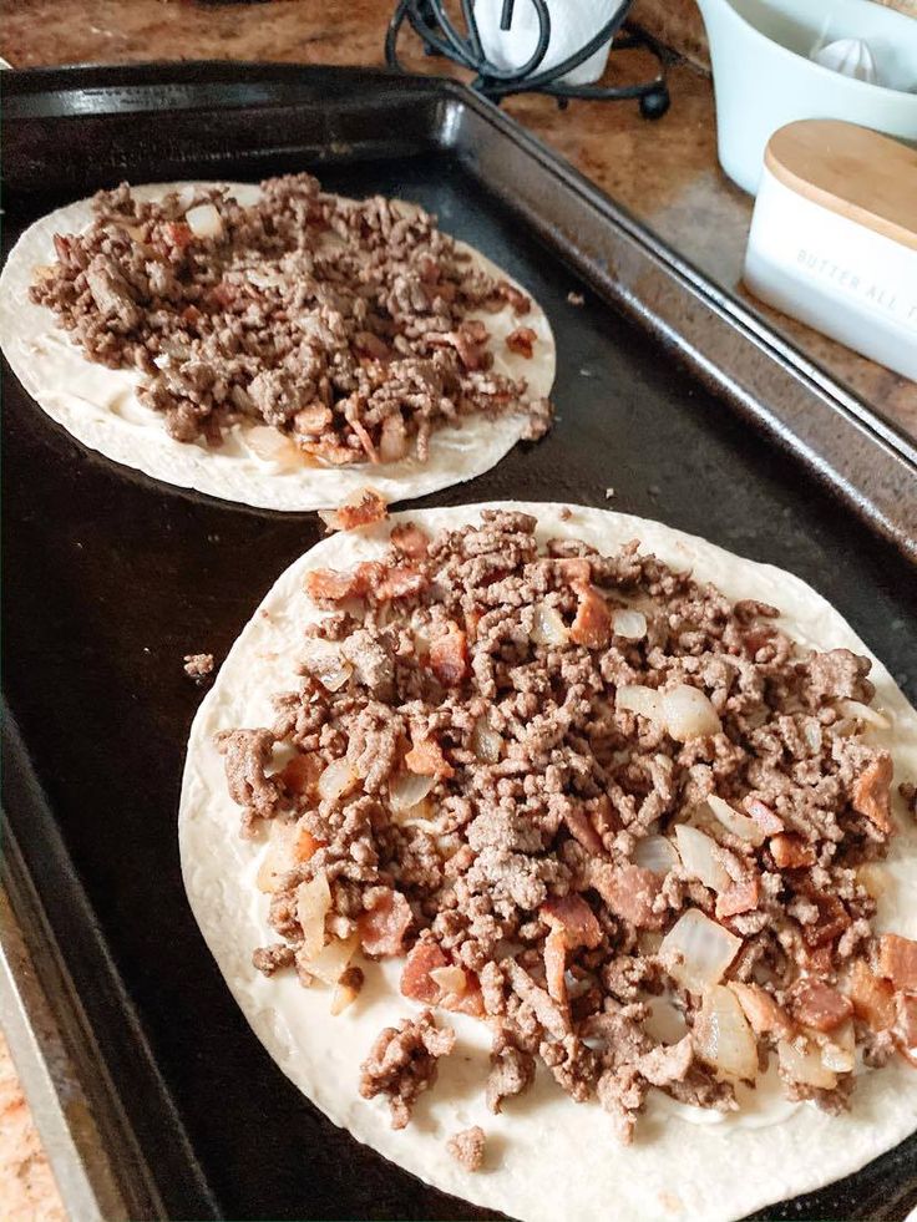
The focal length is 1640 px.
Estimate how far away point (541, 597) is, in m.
0.457
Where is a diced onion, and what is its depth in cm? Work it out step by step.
Position in the image: (725, 1035)
Edge pixels: (709, 990), (744, 1080)
Apparent size = sqrt((744 - 709)**2 + (1080 - 990)**2) = 97 px
Physical size ~ 2.2 cm
Distance = focal length * physical size / apparent size = 1640 * 2.2 / 97 = 37.2 cm
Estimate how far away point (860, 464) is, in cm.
50.3
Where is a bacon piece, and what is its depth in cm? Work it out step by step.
Position in the image: (876, 792)
Edge pixels: (876, 757), (880, 830)
Apparent size = sqrt((880 - 876)**2 + (830 - 757)**2) = 73 px
Physical size ~ 1.9 cm
Distance = focal length * physical size / apparent size = 1640 * 1.9 / 73 = 42.7 cm
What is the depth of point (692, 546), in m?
0.490
